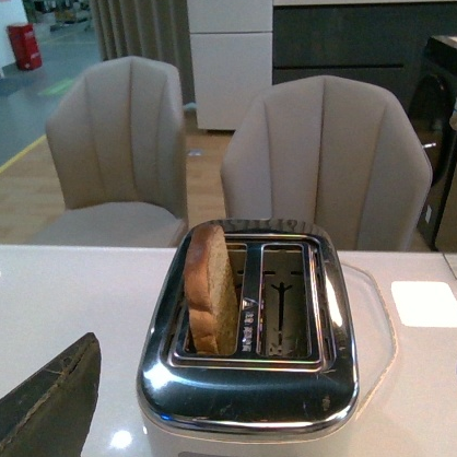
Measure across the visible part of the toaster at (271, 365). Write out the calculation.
Real span ≈ 15.1 cm
Edge pixels: (139, 365), (356, 365)
Span in pixels = 356 − 139 = 217 px
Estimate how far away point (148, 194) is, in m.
1.51
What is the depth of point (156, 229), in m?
1.38
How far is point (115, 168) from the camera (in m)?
1.48
